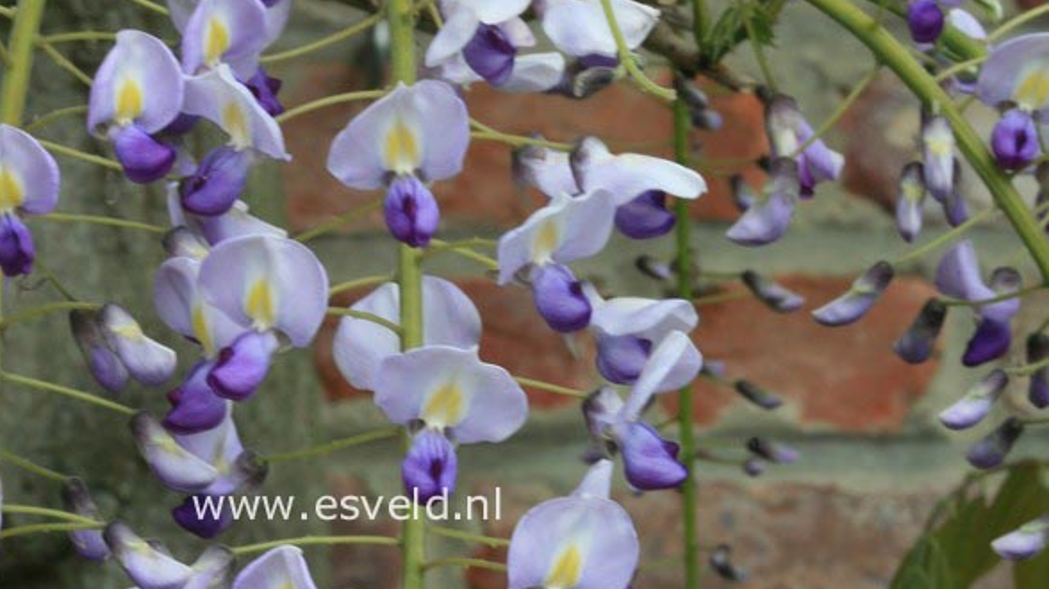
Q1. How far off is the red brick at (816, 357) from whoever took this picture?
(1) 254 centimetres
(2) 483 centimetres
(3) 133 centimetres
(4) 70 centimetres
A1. 3

